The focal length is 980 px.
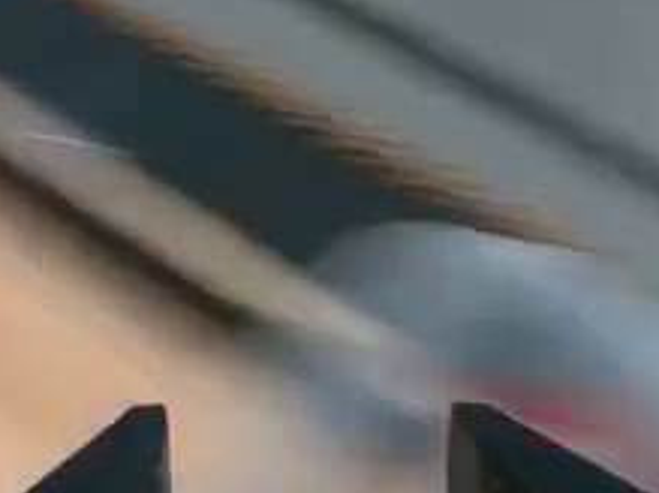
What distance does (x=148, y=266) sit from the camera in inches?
15.52

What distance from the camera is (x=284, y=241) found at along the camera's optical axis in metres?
0.423

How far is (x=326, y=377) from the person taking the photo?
0.384 m

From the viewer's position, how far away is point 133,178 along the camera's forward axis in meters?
0.415

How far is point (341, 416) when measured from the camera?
0.376 m

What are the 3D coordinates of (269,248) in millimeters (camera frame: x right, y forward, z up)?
(-27, 414, -1)

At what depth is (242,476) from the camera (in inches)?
13.94

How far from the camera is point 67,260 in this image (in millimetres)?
388

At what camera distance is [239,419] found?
1.203 ft

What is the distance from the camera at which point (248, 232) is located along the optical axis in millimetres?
415
